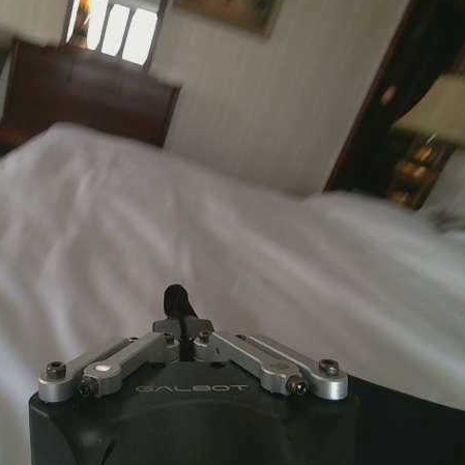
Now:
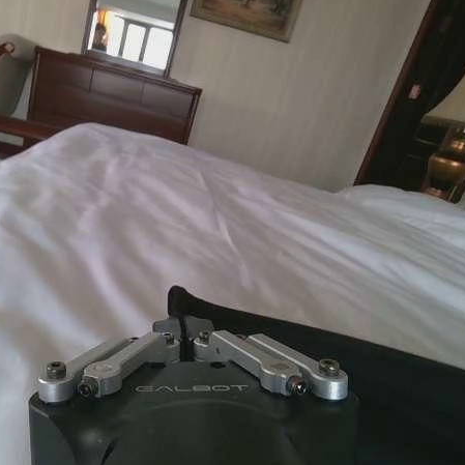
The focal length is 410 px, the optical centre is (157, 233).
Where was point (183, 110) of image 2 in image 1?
[162, 106]
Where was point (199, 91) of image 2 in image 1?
[177, 89]
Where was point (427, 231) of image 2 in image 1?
[384, 246]
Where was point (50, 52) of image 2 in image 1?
[28, 44]
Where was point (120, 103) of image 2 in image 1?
[99, 96]
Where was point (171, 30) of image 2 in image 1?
[152, 23]
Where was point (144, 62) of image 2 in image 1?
[124, 54]
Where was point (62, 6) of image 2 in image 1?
out of view
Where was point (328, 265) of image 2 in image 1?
[282, 295]
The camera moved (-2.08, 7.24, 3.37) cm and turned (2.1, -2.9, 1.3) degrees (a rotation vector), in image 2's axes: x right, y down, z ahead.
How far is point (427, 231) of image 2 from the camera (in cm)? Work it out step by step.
Same point in image 1: (384, 246)
Lens distortion: small
Without the rotation = (384, 246) rotated by (-2.1, 2.9, -1.3) degrees = (413, 256)
Disparity in y = 256 - 231 = 25 px
Pixels from centre = 256 - 233 = 23 px
Depth = (focal length * move down - pixels from centre * move ahead) / disparity = (410 * 7.24 - 23 * 3.37) / 25 = (2968.4 - 77.51) / 25 = 2890.89 / 25 = 115.6 cm
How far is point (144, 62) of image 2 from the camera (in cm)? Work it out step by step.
Same point in image 1: (124, 54)
Lens distortion: small
Without the rotation = (124, 54) rotated by (-2.1, 2.9, -1.3) degrees = (141, 73)
Disparity in y = 73 - 62 = 11 px
Pixels from centre = 73 - 233 = -160 px
Depth = (focal length * move down - pixels from centre * move ahead) / disparity = (410 * 7.24 - (-160) * 3.37) / 11 = (2968.4 - (-539.2)) / 11 = 3507.6 / 11 = 318.9 cm
